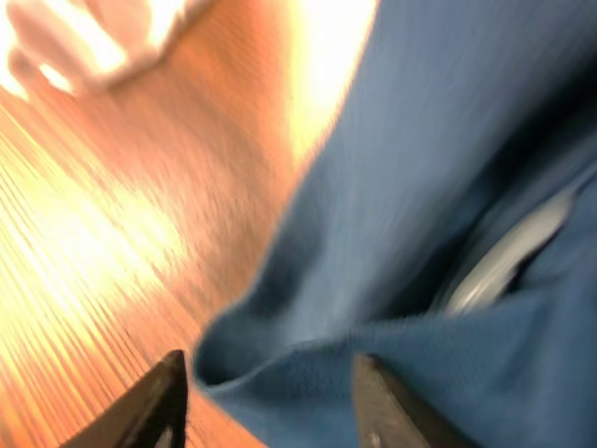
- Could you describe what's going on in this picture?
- A blurry close-up shows dark blue fabric spread over a shiny, wood-like surface, with a pale item partly in view at the top left. Two dark gripper fingers reach in from the bottom edge, right by the fabric. Bright light reflects off the surface.
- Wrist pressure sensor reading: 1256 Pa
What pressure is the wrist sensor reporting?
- The wrist sensor is reporting 1256 Pa.
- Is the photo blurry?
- Yes, much of it looks blurry.
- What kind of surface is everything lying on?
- A brown, wood-like surface
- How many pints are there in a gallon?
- There are 8 pints in a gallon.
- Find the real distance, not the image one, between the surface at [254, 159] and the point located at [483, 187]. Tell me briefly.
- Somewhere around 0.088 m.
